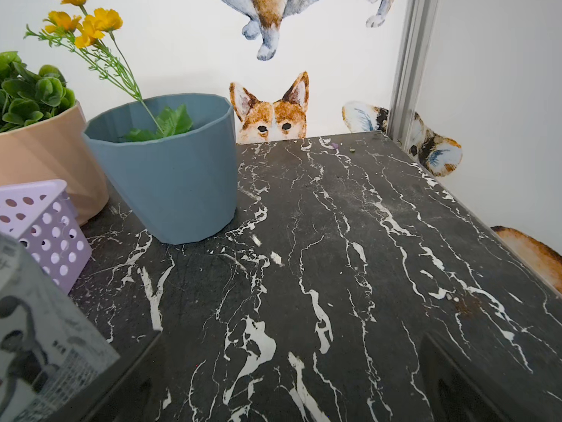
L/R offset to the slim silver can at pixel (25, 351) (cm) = 9.6 left
